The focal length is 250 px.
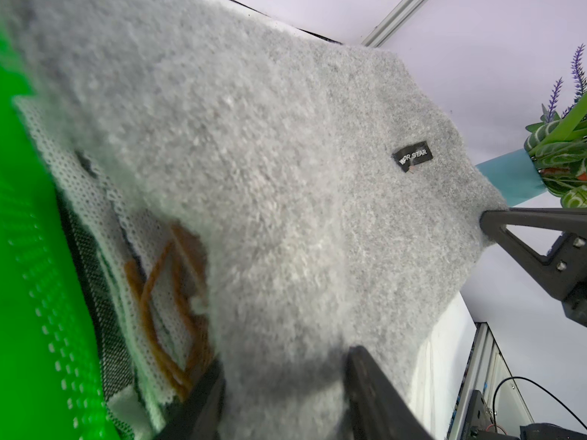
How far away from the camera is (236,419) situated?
0.069m

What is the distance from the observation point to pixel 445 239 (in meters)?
0.205

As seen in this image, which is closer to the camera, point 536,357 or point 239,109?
point 239,109

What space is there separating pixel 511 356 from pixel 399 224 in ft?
2.363

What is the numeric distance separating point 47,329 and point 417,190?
241 millimetres

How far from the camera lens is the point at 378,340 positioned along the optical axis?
0.129m

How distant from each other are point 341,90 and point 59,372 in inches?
8.62

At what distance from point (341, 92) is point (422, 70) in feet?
1.763

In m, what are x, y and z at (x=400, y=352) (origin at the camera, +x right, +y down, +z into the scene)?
(0.060, 0.069, 0.140)

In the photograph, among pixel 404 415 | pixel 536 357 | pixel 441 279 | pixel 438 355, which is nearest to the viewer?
pixel 404 415

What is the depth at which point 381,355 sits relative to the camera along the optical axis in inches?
5.01

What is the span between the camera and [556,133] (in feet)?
1.054

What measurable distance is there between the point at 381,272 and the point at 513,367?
2.497 ft

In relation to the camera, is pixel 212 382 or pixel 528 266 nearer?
pixel 212 382

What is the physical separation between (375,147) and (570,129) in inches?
12.37

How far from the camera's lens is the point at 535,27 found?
1.472 feet

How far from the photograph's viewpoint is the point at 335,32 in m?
0.545

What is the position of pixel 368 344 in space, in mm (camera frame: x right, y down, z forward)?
(37, 57, 123)

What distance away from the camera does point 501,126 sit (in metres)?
0.508

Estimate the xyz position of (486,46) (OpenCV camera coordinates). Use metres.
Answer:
(0.395, -0.332, 0.498)

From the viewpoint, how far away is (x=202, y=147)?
0.064 m

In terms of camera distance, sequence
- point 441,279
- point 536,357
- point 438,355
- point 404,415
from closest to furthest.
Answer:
point 404,415, point 441,279, point 438,355, point 536,357
